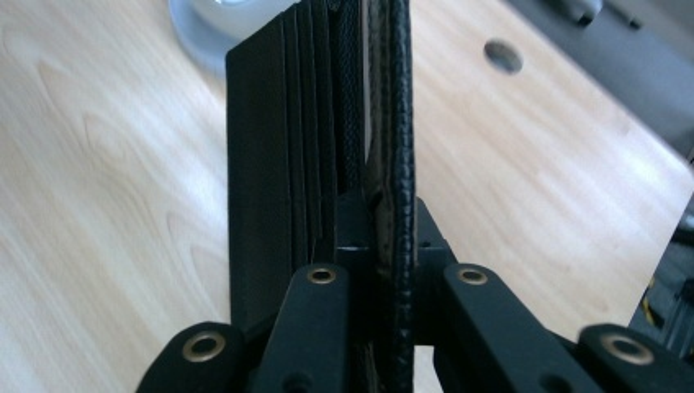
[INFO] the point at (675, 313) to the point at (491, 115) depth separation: 66.6 centimeters.
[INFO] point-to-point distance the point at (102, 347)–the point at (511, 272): 28.4 centimeters.
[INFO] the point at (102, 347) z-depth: 19.7 centimeters.
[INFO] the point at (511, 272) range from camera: 28.4 centimeters.
